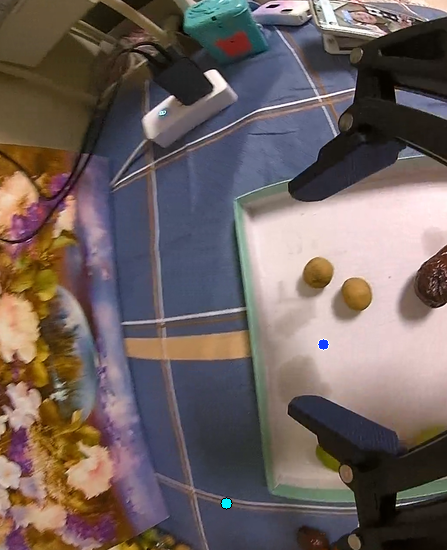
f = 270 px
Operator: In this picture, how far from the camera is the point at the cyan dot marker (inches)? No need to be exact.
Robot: Estimated at 10 in.
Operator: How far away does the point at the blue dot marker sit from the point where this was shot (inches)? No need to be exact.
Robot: Around 9 in.
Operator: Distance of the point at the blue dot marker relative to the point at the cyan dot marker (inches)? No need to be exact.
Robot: Just about 10 in.
